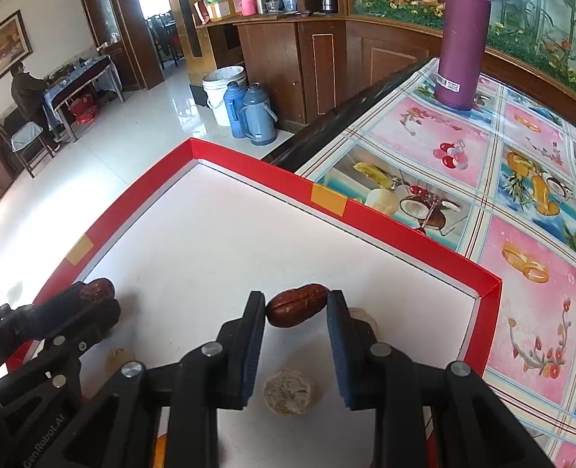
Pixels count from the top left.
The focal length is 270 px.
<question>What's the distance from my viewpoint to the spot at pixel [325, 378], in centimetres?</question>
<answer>About 12.6 centimetres.</answer>
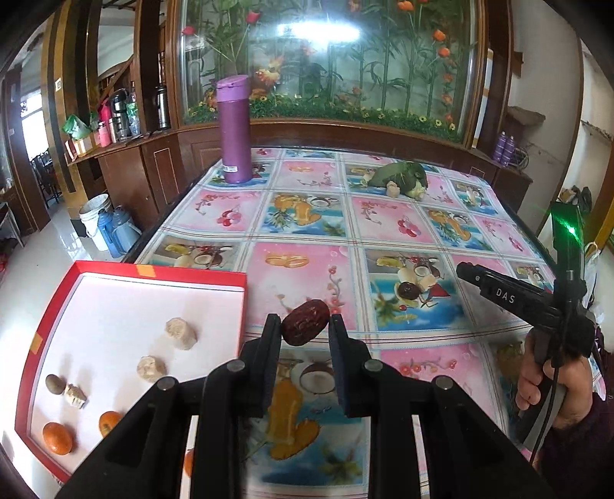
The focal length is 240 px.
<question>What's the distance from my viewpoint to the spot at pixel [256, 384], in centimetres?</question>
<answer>About 6.8 centimetres.</answer>
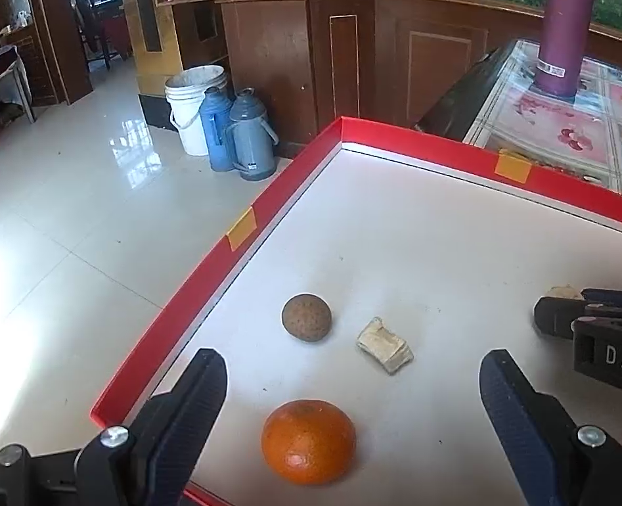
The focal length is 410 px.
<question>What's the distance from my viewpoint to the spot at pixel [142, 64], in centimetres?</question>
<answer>About 193.9 centimetres.</answer>
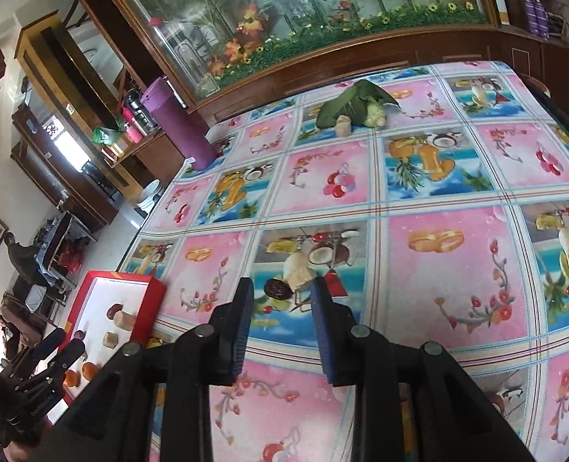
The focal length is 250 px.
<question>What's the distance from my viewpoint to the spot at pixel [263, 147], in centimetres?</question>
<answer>About 43.7 centimetres.</answer>
